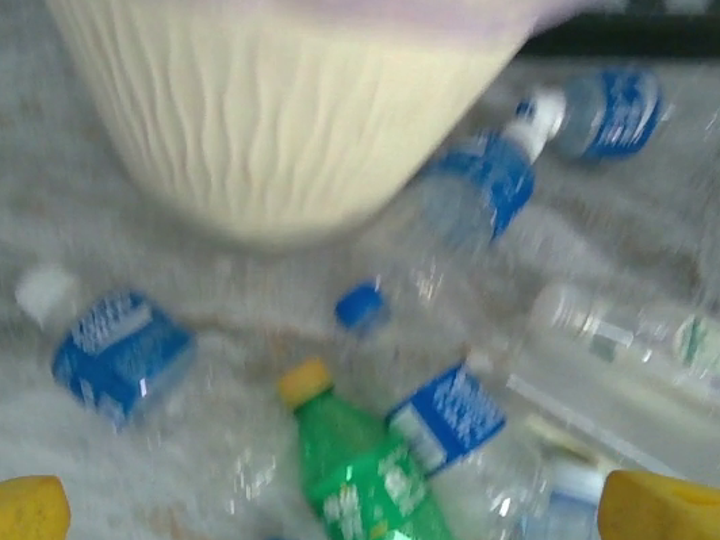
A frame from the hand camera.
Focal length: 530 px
- Sweeping a vertical line from the image's left edge toward its right, would it reach the blue-labelled bottle located at (122, 353) before the green bottle located at (363, 482)? Answer in JSON.
- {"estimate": "yes"}
- If a scanner bar swept this photo starting at its right side, which would it pass over sooner, the green bottle located at (363, 482) or the blue-labelled bottle located at (122, 353)? Answer in JSON.
- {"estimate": "the green bottle"}
